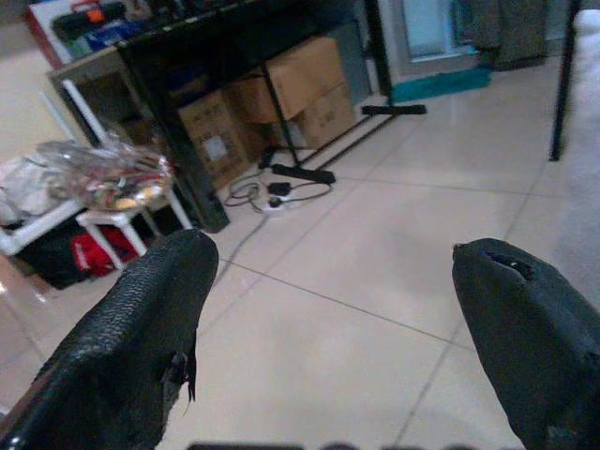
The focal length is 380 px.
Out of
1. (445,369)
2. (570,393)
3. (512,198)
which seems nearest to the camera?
(570,393)

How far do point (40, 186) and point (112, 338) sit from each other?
1.573 metres

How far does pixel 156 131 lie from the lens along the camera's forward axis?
123.7 centimetres

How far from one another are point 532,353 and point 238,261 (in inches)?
46.10

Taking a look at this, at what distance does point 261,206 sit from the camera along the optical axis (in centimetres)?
145.5

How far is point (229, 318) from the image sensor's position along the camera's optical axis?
3.305 ft

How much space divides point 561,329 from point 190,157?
52.08 inches

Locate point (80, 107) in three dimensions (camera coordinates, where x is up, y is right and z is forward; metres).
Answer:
(0.413, -0.800, 1.329)

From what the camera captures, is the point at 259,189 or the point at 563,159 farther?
the point at 259,189

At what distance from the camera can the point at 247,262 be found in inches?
46.51

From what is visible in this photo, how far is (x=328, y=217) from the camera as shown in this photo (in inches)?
49.61

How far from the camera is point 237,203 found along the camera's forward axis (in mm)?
1542

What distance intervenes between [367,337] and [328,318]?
11.1 cm

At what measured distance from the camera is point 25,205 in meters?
1.317

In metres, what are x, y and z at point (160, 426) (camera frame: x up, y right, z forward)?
(-0.037, -0.027, 0.069)

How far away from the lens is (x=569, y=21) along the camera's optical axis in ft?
2.997

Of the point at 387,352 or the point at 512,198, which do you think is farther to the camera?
the point at 512,198

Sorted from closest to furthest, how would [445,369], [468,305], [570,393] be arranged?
[570,393], [468,305], [445,369]

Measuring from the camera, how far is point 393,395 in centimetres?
72.1

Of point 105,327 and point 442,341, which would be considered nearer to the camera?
point 105,327

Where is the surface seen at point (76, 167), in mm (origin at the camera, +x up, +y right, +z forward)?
(177, -713, 1166)

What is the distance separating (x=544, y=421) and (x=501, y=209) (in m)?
1.082

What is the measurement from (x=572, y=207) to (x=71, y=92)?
5.167ft
